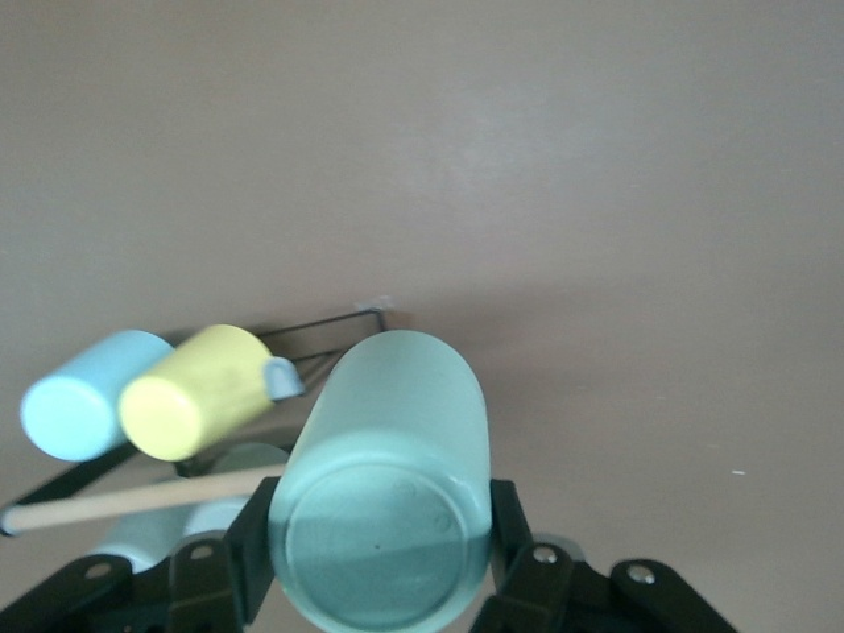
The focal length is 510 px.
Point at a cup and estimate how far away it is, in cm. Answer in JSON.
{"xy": [379, 521], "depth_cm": 12.3}
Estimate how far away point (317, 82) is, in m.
0.421
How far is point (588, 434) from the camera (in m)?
0.460
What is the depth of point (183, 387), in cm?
31.8
